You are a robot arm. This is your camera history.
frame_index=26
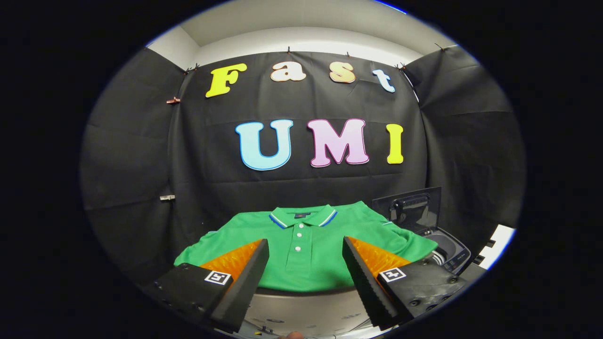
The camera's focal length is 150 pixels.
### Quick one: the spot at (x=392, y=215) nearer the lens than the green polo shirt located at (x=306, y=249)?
No.

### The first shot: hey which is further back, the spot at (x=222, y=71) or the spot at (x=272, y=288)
The spot at (x=222, y=71).

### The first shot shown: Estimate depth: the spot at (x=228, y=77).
74.8 centimeters.

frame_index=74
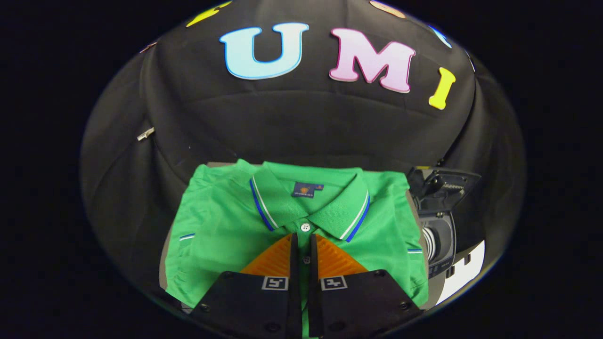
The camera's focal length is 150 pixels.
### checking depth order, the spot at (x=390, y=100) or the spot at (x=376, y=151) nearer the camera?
The spot at (x=390, y=100).

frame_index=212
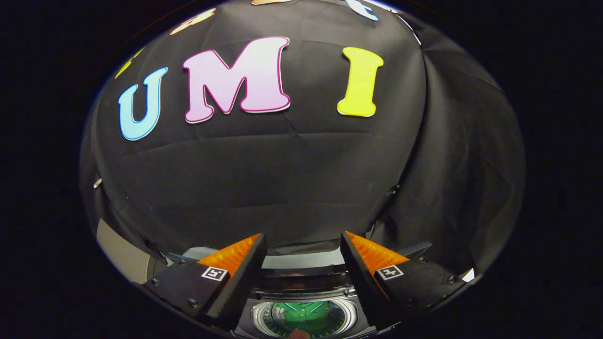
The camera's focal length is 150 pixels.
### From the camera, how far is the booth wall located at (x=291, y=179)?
58.7 centimeters.

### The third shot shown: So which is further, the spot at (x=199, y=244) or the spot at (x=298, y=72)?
The spot at (x=199, y=244).

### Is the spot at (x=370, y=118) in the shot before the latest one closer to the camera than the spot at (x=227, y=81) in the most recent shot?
No.

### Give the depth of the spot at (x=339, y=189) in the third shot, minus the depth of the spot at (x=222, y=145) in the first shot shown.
-14.0 centimeters.

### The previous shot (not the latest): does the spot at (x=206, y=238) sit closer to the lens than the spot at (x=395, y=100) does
Yes.

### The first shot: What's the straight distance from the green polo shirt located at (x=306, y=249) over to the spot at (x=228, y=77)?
117.3 centimeters.

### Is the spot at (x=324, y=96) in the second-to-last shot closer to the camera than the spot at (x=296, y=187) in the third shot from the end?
Yes.

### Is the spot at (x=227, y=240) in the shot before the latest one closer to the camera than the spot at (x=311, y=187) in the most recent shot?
Yes.

